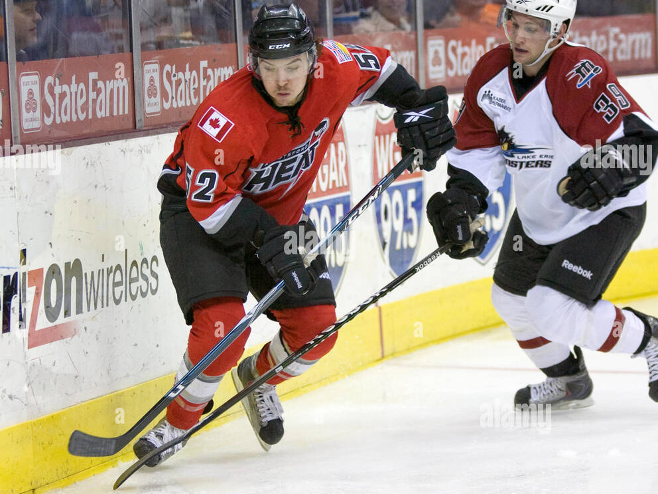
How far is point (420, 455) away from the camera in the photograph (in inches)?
295

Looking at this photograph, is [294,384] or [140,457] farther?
[294,384]

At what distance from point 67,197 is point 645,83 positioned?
5672 mm

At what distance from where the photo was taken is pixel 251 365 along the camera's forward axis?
25.6 feet

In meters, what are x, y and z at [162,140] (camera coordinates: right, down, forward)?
(-0.54, -0.34, 8.13)

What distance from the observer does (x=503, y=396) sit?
29.0 ft

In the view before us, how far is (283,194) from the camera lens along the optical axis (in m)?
7.19

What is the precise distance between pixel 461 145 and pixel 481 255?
3239mm

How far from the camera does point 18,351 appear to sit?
22.1 feet

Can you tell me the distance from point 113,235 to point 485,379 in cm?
230

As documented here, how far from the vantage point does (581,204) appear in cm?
732

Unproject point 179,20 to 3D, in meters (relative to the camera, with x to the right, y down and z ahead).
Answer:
(-0.51, -0.77, 8.59)

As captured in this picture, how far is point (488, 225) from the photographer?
1108 cm

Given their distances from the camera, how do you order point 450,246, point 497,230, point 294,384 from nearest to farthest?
point 450,246
point 294,384
point 497,230

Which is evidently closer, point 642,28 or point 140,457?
point 140,457

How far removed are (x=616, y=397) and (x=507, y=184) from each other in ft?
9.15

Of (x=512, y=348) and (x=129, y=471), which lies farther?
(x=512, y=348)

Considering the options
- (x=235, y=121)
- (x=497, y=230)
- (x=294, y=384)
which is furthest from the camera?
(x=497, y=230)

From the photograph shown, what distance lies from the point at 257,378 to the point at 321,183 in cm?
198

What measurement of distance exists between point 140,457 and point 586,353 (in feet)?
10.8

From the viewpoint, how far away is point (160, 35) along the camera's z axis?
8.41 metres

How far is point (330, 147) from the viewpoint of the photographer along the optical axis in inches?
379

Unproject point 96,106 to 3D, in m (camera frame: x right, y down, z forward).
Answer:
(-0.71, -0.43, 7.71)
